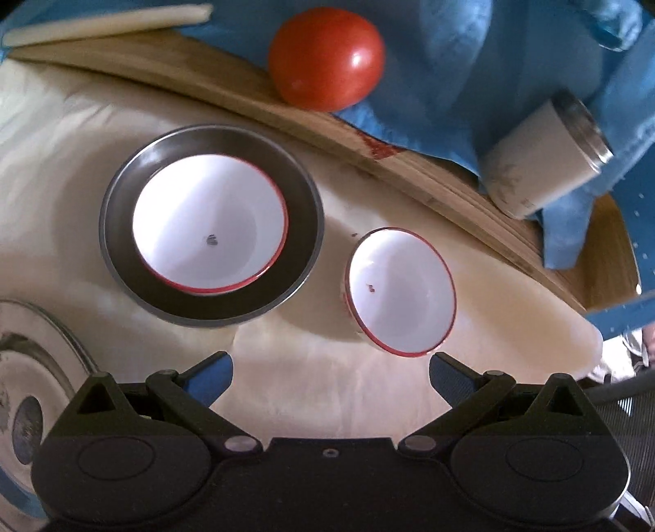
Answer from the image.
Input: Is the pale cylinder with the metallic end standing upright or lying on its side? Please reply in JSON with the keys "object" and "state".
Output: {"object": "pale cylinder with metallic end", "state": "lying on its side"}
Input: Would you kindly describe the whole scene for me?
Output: A black gripper reaches in from the bottom of the view, over a surface covered with a cream sheet. On the sheet are two white, red-rimmed vessels, one of them resting in a grey metal dish, with a patterned round object partly visible at the left. Along the top are a wooden board, a tomato, a pale cylinder with a metallic end and some blue fabric.
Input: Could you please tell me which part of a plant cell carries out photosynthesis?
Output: The chloroplast.
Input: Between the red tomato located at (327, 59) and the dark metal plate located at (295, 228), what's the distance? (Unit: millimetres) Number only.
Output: 99
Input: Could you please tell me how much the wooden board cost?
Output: I'm afraid the photo doesn't show what the wooden board cost.
